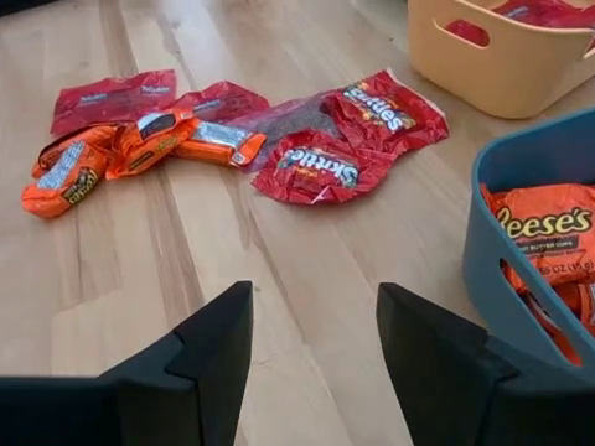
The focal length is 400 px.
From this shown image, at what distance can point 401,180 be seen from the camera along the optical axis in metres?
0.284

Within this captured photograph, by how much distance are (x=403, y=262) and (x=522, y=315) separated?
3.11 inches

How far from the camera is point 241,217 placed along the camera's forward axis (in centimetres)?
27.6

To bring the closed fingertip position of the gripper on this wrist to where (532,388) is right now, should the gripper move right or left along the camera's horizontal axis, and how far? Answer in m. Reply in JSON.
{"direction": "right", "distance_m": 0.027}

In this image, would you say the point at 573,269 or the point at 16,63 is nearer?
the point at 573,269

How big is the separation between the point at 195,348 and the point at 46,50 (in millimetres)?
509

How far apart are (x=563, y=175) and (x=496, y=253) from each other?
0.090 m

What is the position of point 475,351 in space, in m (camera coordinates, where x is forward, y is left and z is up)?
(0.069, -0.030, -0.022)

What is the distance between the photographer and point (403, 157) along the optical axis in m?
0.297

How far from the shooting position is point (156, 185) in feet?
0.990

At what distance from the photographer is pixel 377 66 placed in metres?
0.365

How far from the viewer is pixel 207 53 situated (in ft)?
1.327

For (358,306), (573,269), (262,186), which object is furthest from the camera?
(262,186)

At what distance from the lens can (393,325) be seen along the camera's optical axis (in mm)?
95

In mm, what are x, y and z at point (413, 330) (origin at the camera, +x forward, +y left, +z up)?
(85, -24, -22)

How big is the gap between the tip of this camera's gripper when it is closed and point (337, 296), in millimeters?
130

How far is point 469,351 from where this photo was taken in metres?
0.069

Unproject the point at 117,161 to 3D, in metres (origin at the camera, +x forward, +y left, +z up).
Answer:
(0.302, 0.138, 0.047)

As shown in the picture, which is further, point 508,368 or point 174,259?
point 174,259

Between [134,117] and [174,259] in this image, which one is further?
[134,117]

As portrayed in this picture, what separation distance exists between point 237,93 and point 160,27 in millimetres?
176

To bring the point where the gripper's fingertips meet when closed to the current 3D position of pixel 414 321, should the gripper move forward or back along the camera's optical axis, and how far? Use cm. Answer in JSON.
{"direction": "back", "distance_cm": 2.5}

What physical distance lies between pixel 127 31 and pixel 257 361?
0.411m

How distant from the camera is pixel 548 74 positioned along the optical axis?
265 millimetres

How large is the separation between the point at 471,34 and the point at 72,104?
1.102ft

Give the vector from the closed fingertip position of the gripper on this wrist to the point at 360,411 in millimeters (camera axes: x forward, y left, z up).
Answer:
(89, -25, -74)

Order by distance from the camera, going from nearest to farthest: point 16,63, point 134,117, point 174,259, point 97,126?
point 174,259
point 97,126
point 134,117
point 16,63
